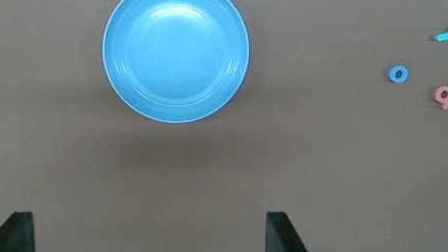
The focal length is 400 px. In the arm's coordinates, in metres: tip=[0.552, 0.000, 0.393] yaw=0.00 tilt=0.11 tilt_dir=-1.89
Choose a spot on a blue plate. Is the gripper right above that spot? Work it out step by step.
Blue plate: at (175, 51)
Where the gripper would land: (178, 62)
Offset right in the image ≈ -0.004 m
Offset up in the image ≈ 0.016 m
Image right, in the arm's axes = (cos(yaw), sin(yaw)) = (cos(0.00), sin(0.00)) = (1.000, 0.000)
Image up, in the arm's axes = (-sin(yaw), cos(yaw)) = (0.000, 1.000)
Move = offset right × image right + offset up × image up = -0.004 × (1.000, 0.000) + 0.016 × (0.000, 1.000) = (-0.004, 0.016) m
New position = tip + move = (0.552, 0.000) + (-0.004, 0.016) = (0.548, 0.016) m
Length of the move = √((-0.004)² + 0.016²) = 0.016 m
Lined up (within 0.02 m)? 0.016 < 0.02, so yes
